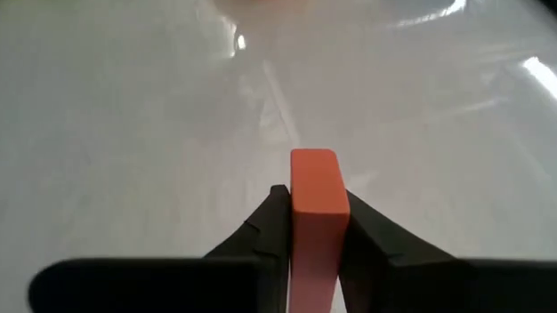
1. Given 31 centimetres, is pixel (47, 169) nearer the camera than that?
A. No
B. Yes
B.
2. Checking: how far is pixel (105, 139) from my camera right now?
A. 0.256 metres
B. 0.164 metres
A.
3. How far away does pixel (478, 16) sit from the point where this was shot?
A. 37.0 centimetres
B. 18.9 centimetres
A.
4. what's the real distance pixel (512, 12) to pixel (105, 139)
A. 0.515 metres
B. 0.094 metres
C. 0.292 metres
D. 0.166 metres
A.
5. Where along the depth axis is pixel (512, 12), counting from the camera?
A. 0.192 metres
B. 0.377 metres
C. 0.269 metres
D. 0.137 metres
B.
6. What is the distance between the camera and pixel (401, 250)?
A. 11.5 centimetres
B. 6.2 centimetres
B.
